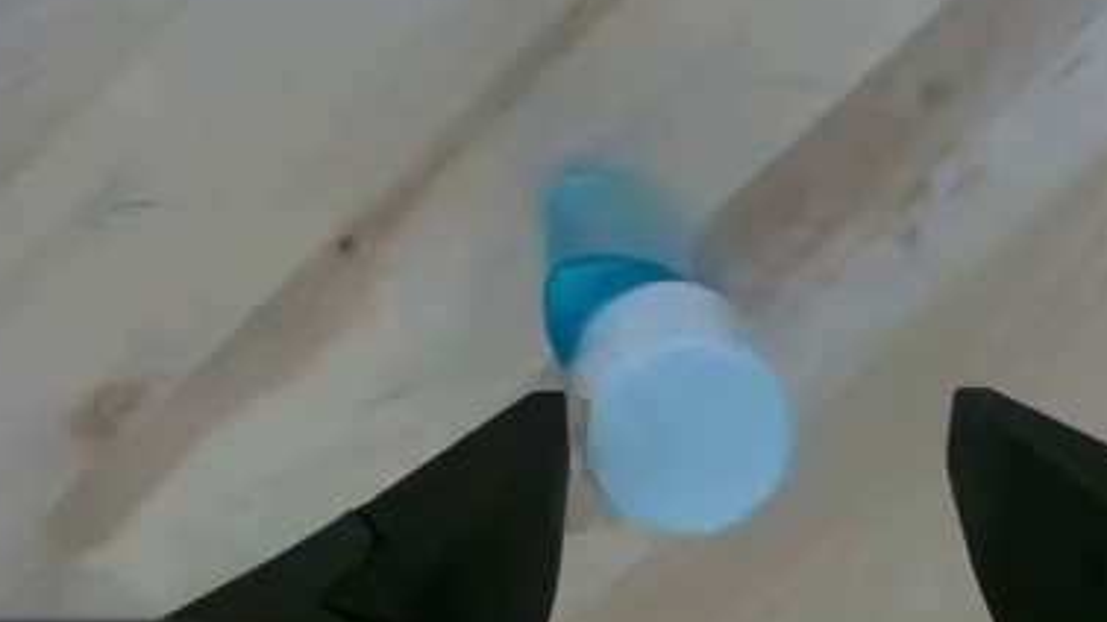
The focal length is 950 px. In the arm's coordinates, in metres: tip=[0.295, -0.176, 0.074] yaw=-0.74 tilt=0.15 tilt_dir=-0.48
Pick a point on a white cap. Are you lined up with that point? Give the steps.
White cap: at (694, 421)
Going straight down, the gripper lands at: (753, 421)
Offset right in the image ≈ -0.008 m
Offset up in the image ≈ 0.005 m
Image right, in the arm's axes = (cos(yaw), sin(yaw)) = (cos(-0.74), sin(-0.74)) = (0.738, -0.674)
Image up, in the arm's axes = (-sin(yaw), cos(yaw)) = (0.674, 0.738)
Move = offset right · image right + offset up · image up = -0.008 · (0.738, -0.674) + 0.005 · (0.674, 0.738) = (-0.003, 0.009) m
Goal = tip + move = (0.295, -0.176) + (-0.003, 0.009) = (0.292, -0.167) m
Length of the move = √((-0.003)² + 0.009²) = 0.009 m
Lined up (within 0.02 m)? 0.009 < 0.02, so yes
